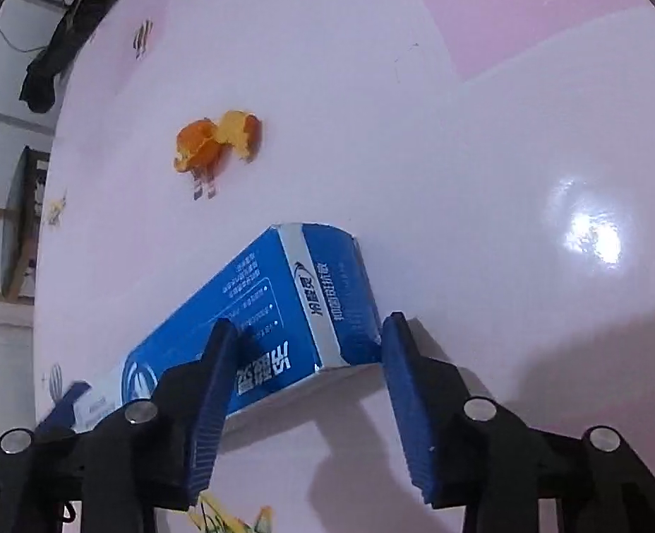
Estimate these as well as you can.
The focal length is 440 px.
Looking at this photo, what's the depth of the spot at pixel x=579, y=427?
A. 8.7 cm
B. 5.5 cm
A

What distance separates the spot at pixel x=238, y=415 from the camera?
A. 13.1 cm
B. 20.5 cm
A

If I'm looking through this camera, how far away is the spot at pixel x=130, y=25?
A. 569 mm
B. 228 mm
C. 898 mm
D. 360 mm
D

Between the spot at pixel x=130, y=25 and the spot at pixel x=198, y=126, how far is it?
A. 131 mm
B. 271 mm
B

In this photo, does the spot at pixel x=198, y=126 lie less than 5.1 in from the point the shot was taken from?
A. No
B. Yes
A

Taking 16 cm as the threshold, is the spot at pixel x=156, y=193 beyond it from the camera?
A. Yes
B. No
A

